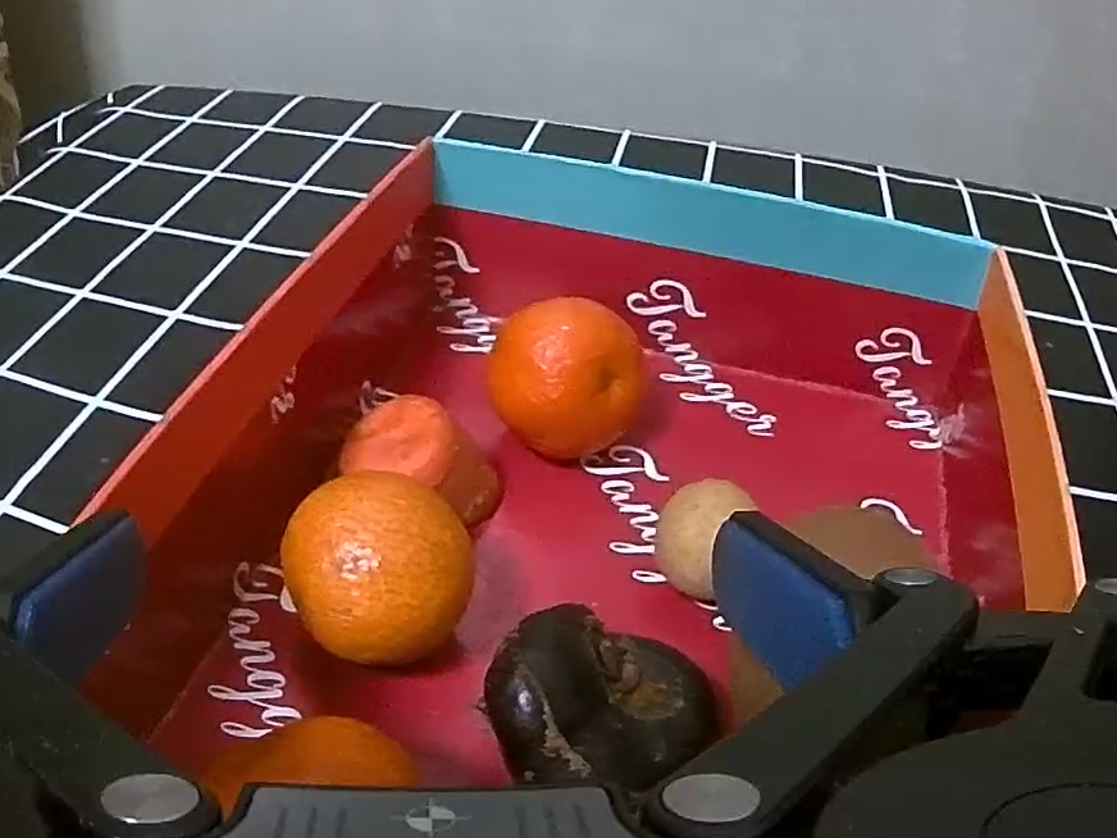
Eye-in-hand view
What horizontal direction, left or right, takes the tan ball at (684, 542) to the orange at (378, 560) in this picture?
Left.
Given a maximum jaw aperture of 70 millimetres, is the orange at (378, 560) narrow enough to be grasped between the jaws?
Yep.
